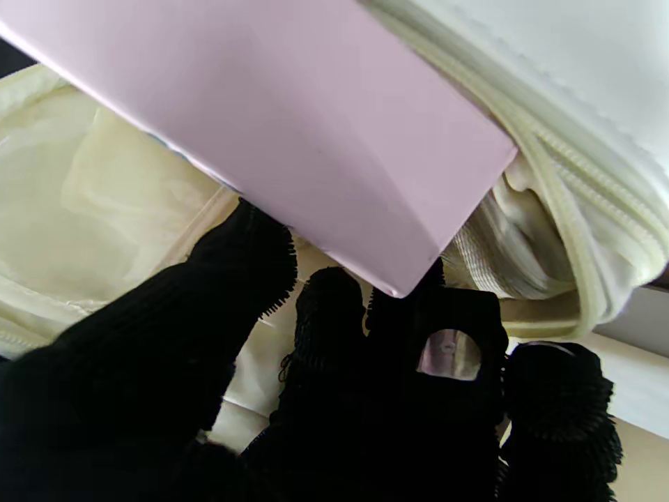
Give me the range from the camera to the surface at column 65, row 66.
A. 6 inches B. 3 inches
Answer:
B.
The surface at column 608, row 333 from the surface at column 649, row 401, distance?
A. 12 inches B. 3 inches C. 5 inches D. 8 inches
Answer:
B.
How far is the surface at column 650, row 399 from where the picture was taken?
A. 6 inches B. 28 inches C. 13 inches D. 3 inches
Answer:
C.
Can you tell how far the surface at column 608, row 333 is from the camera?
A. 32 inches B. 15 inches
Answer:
B.
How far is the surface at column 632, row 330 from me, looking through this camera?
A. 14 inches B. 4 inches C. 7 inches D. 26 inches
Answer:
A.
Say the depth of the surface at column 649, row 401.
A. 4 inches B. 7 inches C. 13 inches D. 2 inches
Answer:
C.
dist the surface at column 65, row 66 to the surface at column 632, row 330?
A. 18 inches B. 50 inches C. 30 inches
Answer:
A.
